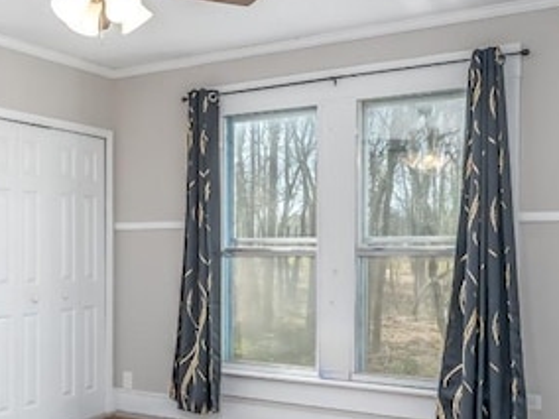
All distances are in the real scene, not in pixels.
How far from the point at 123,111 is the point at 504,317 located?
2987mm

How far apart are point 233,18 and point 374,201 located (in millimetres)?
1376

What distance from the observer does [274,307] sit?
503 centimetres

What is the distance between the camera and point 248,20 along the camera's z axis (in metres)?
4.49

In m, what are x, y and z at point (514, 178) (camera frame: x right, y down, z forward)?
(1.24, -0.16, 4.33)

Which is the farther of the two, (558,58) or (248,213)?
(248,213)

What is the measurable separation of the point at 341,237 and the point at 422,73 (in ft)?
3.44

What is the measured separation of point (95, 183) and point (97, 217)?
24 centimetres

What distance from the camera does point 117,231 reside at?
217 inches

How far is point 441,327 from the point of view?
455cm

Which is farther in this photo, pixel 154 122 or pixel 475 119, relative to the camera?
pixel 154 122

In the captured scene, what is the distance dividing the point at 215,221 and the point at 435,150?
1.42 m

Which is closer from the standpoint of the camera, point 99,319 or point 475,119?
point 475,119

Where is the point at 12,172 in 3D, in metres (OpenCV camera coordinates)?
(-1.67, -0.24, 4.62)

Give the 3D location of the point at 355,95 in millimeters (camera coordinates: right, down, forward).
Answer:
(437, -679, 4763)

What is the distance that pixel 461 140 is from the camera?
179 inches

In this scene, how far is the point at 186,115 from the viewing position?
5312 mm

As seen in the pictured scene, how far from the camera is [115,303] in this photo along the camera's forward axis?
546 cm

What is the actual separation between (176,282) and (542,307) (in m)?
2.33

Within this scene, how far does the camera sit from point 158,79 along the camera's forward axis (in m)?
5.42

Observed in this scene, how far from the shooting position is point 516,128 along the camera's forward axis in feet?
14.3
